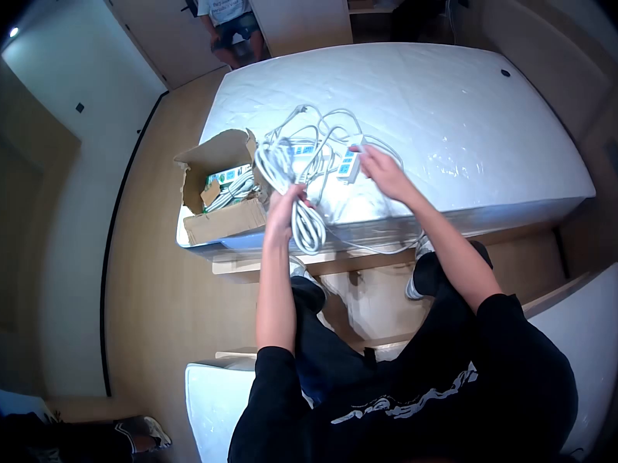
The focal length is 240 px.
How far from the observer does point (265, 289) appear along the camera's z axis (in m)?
0.397

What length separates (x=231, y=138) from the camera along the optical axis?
2.637ft

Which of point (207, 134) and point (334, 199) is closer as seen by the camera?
point (334, 199)

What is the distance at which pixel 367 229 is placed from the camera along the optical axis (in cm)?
72.0

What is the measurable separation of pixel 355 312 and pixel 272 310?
708 mm

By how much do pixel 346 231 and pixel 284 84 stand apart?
0.751 m

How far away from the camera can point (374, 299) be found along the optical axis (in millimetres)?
1016

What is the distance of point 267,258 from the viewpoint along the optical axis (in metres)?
0.408

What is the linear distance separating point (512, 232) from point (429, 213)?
1.808 feet

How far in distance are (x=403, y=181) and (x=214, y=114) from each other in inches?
40.26

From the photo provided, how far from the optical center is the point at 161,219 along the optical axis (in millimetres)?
1403

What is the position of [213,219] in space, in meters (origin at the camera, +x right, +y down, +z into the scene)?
(-0.280, -0.035, 0.654)

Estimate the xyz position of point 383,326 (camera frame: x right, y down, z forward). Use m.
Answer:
(0.321, 0.416, 0.943)

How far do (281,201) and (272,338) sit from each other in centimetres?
24.0

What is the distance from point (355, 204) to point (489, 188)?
48.0 cm

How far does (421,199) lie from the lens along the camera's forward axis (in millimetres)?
361

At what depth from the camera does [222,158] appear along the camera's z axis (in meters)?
0.805

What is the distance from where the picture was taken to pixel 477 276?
30.8 cm

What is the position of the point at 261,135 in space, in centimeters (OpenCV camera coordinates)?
(-18.3, -37.0, 85.6)
